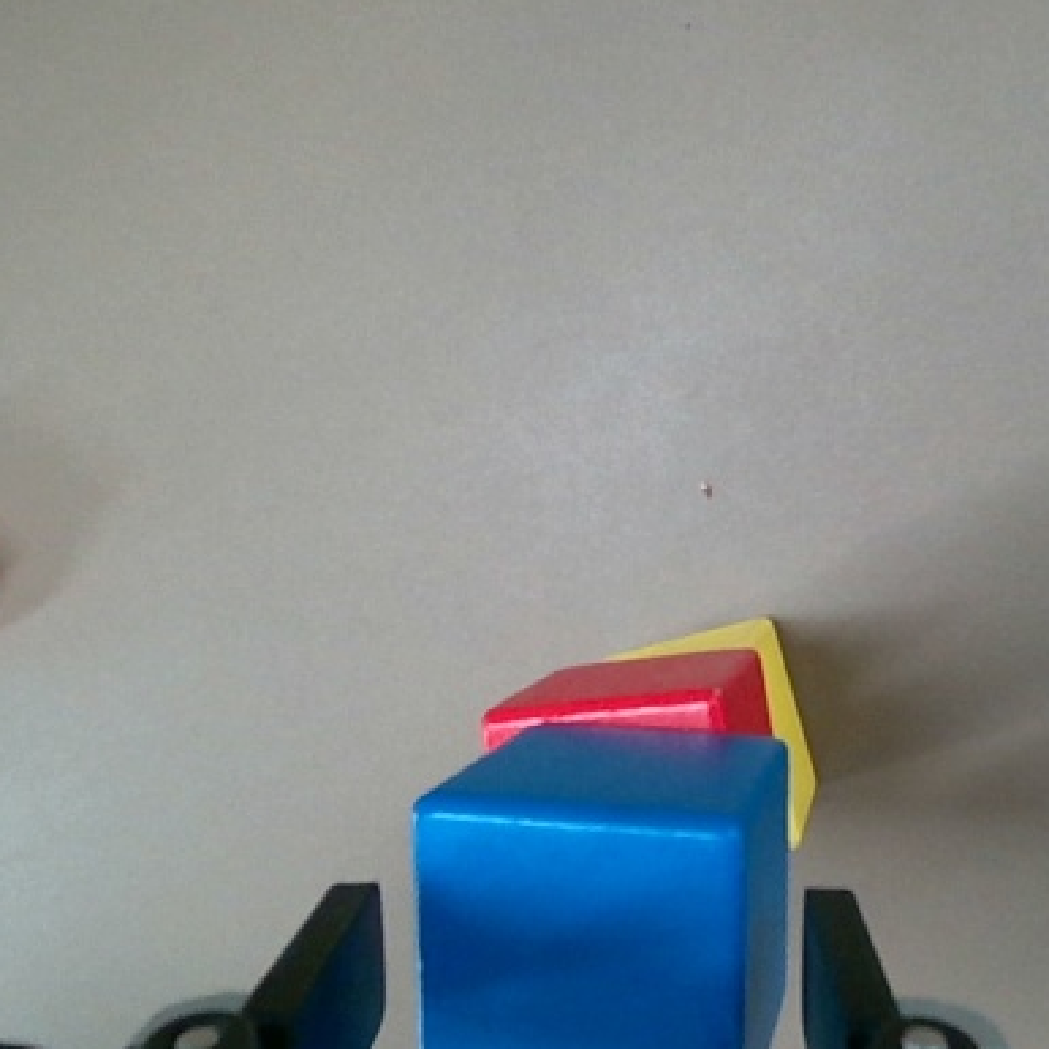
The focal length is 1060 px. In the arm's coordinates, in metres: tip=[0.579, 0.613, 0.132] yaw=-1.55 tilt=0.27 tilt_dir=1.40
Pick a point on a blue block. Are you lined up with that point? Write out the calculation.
Blue block: pixel (599, 865)
Spot straight below the gripper: (600, 941)
Offset right in the picture: about 0.006 m
Offset up in the picture: about 0.019 m
Picture right, in the arm's axes = (cos(yaw), sin(yaw)) = (cos(-1.55), sin(-1.55)) = (0.021, -1.000)
Picture up, in the arm's axes = (-sin(yaw), cos(yaw)) = (1.000, 0.021)
Move = offset right * picture right + offset up * picture up = 0.006 * (0.021, -1.000) + 0.019 * (1.000, 0.021) = (0.019, -0.006) m
Goal = tip + move = (0.579, 0.613) + (0.019, -0.006) = (0.598, 0.607) m
Length of the move = sqrt(0.019^2 + (-0.006)^2) = 0.01992 m
Lined up (within 0.02 m)? 0.01992 < 0.02, so yes
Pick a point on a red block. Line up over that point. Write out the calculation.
Red block: pixel (683, 691)
Spot straight below the gripper: (600, 941)
Offset right in the picture: about 0.005 m
Offset up in the picture: about 0.033 m
Picture right, in the arm's axes = (cos(yaw), sin(yaw)) = (cos(-1.55), sin(-1.55)) = (0.021, -1.000)
Picture up, in the arm's axes = (-sin(yaw), cos(yaw)) = (1.000, 0.021)
Move = offset right * picture right + offset up * picture up = 0.005 * (0.021, -1.000) + 0.033 * (1.000, 0.021) = (0.033, -0.004) m
Goal = tip + move = (0.579, 0.613) + (0.033, -0.004) = (0.612, 0.609) m
Length of the move = sqrt(0.033^2 + (-0.004)^2) = 0.033 m
Lined up before moving (within 0.02 m)? 0.033 >= 0.02, so no
